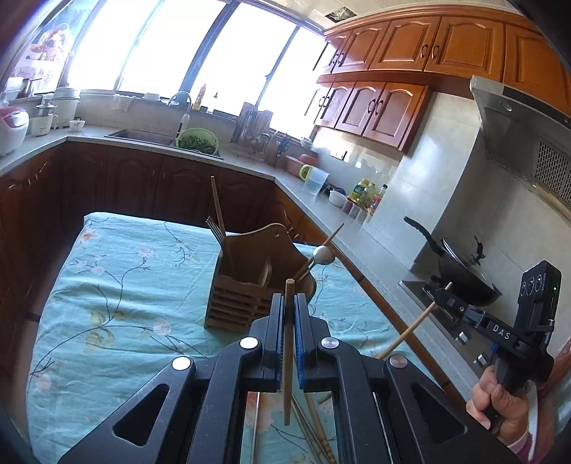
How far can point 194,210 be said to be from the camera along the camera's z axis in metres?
1.256

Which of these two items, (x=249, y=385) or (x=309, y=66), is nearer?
(x=249, y=385)

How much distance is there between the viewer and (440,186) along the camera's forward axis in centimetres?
74.8

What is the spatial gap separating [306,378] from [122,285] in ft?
1.238

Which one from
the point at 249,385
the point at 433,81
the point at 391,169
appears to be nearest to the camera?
the point at 249,385

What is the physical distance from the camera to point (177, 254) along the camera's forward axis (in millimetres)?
436

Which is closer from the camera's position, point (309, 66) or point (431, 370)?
point (431, 370)

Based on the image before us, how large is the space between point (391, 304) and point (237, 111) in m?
1.813

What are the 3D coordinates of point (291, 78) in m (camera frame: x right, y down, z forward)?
(0.022, -1.506, 1.588)

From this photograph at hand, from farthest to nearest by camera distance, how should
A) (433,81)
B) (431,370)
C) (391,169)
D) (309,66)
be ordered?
(309,66) > (391,169) > (433,81) > (431,370)

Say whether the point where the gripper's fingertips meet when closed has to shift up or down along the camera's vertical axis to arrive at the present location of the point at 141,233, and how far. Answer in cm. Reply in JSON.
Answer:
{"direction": "up", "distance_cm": 5.9}

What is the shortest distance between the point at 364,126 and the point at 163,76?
160.1 cm

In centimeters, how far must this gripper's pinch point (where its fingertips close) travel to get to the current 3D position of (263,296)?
17.7

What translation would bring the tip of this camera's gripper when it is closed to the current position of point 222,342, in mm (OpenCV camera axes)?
(-103, 120, 179)

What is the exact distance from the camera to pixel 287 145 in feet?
5.232

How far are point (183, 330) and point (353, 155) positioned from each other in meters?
1.613

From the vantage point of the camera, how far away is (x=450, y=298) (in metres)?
0.184

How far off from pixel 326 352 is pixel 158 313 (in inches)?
12.77

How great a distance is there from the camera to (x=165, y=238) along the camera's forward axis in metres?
0.458

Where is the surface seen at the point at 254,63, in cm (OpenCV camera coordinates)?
(-29.4, -154.8, 139.2)

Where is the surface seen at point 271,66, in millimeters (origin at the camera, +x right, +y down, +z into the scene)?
(-151, -1561, 1457)

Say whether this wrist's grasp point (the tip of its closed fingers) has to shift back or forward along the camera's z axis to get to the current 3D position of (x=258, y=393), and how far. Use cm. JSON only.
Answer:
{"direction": "forward", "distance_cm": 12.6}

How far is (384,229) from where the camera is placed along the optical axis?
0.995m

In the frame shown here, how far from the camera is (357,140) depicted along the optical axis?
150.3cm

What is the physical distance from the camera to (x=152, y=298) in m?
0.313

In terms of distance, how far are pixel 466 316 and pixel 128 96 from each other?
214.8 centimetres

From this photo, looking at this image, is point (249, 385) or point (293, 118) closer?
point (249, 385)
